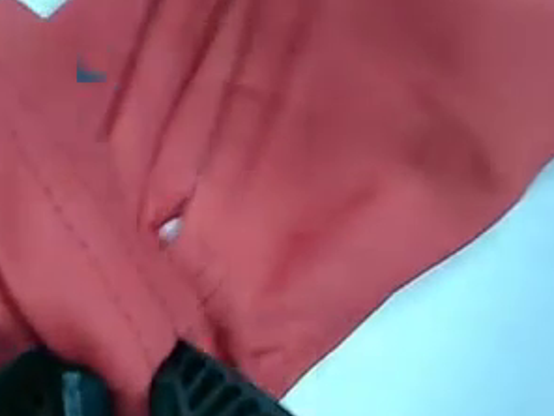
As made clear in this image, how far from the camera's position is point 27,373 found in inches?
4.55

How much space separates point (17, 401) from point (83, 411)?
1.1cm

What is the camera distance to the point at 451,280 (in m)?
0.253

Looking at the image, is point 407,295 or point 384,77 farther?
point 407,295

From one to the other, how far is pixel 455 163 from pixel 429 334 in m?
0.063

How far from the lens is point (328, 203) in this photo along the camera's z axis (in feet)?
0.699

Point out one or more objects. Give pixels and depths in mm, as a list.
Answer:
- red shirt (373, 64): 207 mm

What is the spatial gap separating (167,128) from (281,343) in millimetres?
60

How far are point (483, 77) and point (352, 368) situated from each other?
0.309 feet

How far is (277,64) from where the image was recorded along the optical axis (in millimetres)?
208

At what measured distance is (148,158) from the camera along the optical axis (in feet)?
0.662

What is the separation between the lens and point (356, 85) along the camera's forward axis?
0.209 meters

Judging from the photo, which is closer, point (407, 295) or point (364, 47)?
point (364, 47)

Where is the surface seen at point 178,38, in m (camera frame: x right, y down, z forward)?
(-0.024, -0.041, 0.206)

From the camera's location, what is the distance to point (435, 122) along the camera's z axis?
0.210 meters

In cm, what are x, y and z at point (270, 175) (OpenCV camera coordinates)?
(-0.2, -0.8, 21.0)

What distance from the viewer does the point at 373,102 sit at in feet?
0.688
